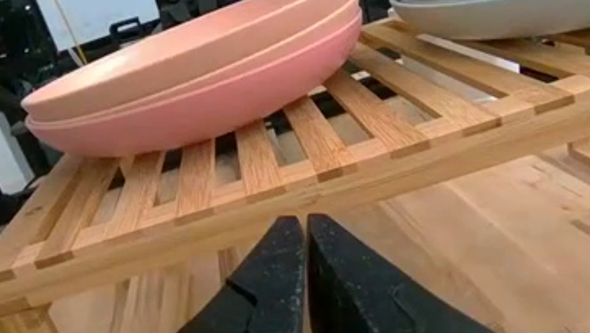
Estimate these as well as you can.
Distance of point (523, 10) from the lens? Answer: 23.5 centimetres.
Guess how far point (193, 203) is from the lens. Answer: 19.6 centimetres.
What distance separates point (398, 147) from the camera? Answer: 19.5 centimetres.
